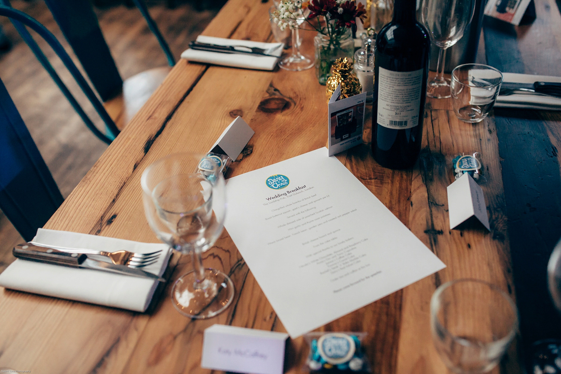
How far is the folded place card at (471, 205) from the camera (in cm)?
66.5
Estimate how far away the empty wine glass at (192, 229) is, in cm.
58.0
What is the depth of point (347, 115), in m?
0.791
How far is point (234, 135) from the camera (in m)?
0.835
